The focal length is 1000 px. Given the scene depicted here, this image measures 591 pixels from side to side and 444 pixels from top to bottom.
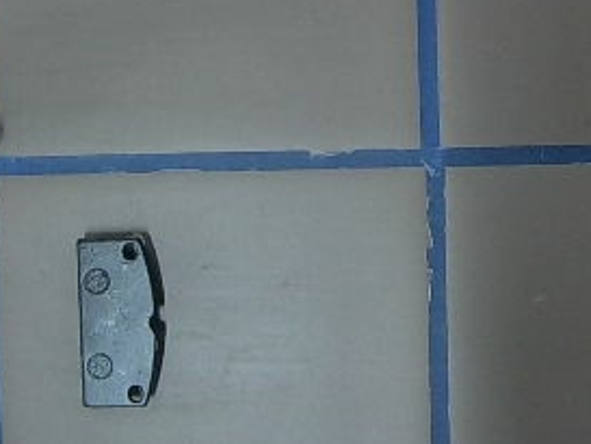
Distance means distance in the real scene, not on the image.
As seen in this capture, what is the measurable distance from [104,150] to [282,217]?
101mm

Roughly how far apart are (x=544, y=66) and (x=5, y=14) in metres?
0.283

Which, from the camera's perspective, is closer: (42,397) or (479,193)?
(479,193)

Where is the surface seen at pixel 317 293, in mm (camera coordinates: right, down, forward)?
(11, 37, 528)

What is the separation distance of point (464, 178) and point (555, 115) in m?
0.056

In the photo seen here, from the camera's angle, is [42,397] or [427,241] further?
[42,397]

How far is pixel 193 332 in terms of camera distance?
0.539 metres

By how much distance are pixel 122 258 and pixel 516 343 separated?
0.208m

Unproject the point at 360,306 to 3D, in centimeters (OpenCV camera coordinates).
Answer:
(3.4, 4.4, 52.7)

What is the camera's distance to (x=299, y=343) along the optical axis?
1.749 feet

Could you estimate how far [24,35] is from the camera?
20.84 inches

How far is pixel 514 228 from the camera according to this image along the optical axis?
1.679 feet

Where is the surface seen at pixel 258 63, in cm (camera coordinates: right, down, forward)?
(-1.9, -8.2, 51.6)

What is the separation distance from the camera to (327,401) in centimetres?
53.5

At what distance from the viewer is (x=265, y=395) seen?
1.768 ft

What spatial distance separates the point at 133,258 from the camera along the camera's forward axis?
20.96 inches

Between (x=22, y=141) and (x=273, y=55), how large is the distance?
0.142m

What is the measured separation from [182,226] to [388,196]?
109 mm

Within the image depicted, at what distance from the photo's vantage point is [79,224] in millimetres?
539

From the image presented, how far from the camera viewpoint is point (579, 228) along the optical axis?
19.99 inches

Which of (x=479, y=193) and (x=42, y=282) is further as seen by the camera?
(x=42, y=282)
